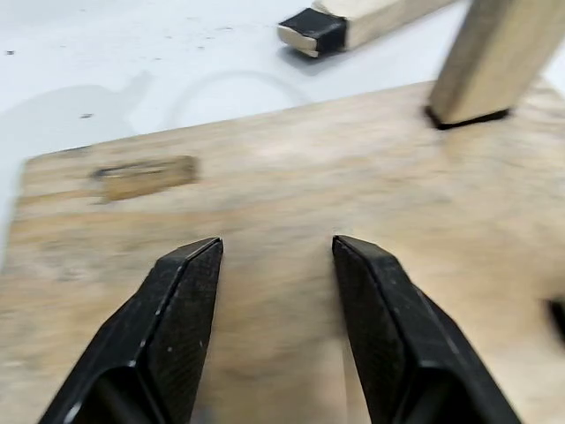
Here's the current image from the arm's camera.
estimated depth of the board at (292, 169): 4.8 in.
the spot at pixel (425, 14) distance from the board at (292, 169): 7.1 in.
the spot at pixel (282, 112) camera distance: 5.6 in.
